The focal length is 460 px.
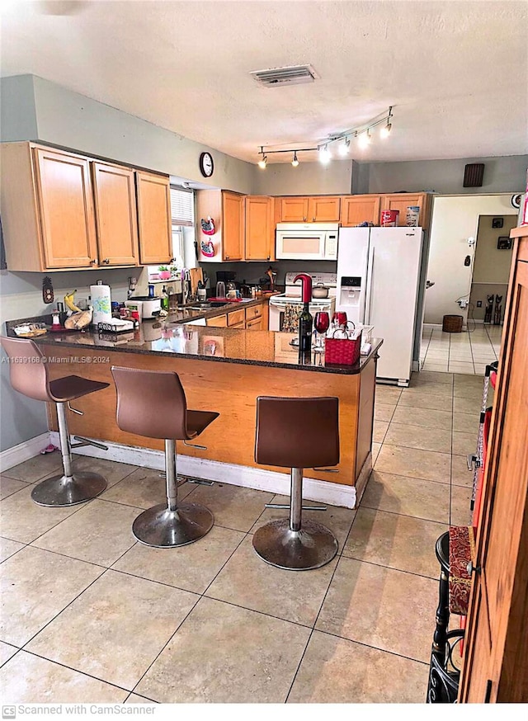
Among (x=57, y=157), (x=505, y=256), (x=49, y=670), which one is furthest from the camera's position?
(x=505, y=256)

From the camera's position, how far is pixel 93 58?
257 centimetres

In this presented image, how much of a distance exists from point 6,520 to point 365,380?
2306mm

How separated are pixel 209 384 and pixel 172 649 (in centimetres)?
157

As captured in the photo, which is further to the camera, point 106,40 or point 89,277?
point 89,277

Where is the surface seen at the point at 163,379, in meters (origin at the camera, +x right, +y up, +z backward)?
(-0.48, -0.09, -2.23)

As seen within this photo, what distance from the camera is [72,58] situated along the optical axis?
2.56 metres

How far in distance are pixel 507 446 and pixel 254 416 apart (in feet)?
7.28

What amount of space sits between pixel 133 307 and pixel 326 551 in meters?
2.55

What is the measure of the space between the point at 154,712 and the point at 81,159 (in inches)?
135

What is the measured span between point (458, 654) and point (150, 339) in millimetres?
2478

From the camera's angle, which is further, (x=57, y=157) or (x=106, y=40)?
(x=57, y=157)

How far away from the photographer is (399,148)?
15.8ft

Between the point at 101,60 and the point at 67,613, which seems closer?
the point at 67,613

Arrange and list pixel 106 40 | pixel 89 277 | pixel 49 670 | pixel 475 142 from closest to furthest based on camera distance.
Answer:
pixel 49 670, pixel 106 40, pixel 89 277, pixel 475 142

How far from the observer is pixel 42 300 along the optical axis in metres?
3.41

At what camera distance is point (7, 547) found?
247cm

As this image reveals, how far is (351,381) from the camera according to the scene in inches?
107

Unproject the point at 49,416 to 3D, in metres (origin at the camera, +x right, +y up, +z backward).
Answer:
(-1.69, -0.44, -3.65)

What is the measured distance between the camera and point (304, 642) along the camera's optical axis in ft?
6.22

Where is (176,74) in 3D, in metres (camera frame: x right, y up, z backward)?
(-0.53, 1.72, -2.78)

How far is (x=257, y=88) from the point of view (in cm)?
301

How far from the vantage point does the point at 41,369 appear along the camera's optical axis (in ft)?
9.07
